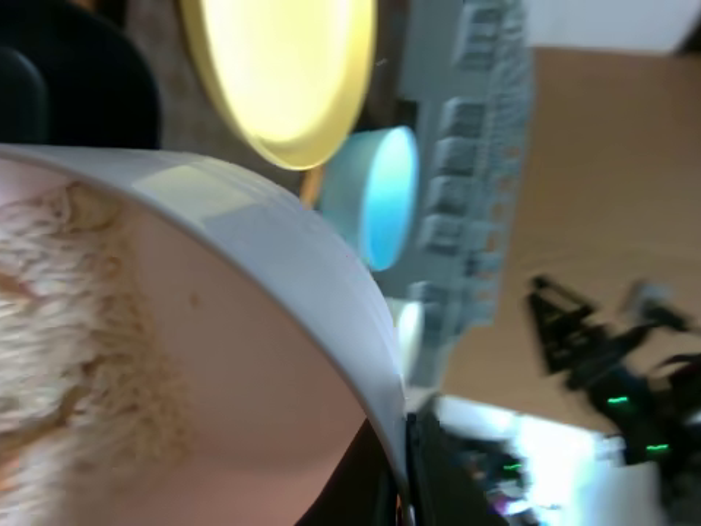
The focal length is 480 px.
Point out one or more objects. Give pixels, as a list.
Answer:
- bowl [292,249]

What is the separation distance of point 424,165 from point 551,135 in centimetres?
65.6

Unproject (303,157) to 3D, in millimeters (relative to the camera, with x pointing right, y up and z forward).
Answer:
(-30, 70, 317)

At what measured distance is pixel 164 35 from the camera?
213 mm

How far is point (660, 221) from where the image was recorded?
0.91 meters

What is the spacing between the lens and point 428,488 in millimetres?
61

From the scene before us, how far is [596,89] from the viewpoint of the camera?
95.1 cm

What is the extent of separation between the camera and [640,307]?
0.43 metres

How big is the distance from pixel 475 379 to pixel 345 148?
0.83 metres

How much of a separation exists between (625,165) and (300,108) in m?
0.87

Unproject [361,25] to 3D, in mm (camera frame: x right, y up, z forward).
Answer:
(9, 170, 340)

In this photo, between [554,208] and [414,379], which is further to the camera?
[554,208]

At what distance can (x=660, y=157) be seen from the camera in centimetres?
90.6

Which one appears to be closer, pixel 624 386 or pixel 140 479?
pixel 140 479

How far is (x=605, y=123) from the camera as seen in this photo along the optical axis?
0.95 metres

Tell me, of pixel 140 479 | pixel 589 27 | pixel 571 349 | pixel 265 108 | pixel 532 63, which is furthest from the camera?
pixel 532 63

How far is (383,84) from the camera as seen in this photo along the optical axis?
44.8 cm

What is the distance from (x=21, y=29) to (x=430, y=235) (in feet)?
1.22
